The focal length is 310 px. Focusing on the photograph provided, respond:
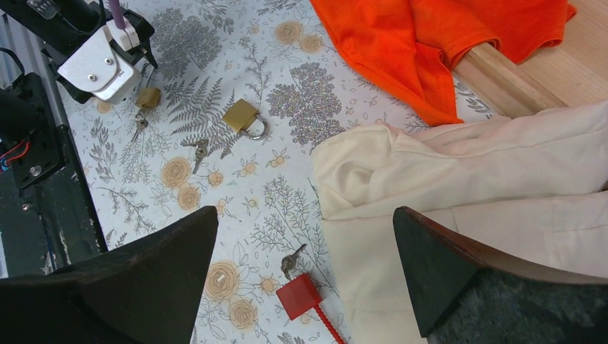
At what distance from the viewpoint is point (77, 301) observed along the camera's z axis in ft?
0.20

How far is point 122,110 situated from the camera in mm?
436

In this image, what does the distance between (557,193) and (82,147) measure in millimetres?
539

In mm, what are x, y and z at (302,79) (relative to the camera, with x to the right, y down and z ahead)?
(-5, -120, 388)

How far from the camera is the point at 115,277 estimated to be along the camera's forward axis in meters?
0.07

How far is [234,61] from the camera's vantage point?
422 mm

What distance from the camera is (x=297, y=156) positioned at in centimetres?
35.5

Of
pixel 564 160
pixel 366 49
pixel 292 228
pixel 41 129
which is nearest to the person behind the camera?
pixel 564 160

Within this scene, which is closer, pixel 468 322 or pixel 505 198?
pixel 468 322

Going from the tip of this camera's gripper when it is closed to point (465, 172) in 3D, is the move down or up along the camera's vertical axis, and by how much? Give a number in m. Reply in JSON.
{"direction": "up", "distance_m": 0.021}

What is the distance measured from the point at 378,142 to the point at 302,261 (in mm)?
142

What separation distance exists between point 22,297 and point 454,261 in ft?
0.32

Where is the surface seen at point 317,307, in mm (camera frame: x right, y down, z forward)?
(10, 123, 287)

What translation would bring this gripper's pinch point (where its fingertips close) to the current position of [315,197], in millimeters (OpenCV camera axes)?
(10, 5, 185)

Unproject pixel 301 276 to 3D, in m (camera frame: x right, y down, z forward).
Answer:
(-0.005, 0.095, 0.291)

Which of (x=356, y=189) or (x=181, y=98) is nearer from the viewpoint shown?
(x=356, y=189)

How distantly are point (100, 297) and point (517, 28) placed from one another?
0.42 metres

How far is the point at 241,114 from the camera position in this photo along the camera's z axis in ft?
1.24

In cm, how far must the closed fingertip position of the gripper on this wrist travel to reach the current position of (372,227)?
11.5

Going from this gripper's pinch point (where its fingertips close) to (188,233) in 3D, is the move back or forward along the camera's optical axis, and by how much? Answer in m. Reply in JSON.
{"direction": "back", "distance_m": 0.034}

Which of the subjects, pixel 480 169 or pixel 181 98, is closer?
pixel 480 169

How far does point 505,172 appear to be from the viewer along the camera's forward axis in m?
0.23

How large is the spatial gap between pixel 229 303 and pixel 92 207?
0.752 feet

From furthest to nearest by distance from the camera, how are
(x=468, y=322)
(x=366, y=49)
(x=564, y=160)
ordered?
(x=366, y=49)
(x=564, y=160)
(x=468, y=322)

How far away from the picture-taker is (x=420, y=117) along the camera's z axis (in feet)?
1.11

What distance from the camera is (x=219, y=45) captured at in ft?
1.44

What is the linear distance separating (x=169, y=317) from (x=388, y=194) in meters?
0.19
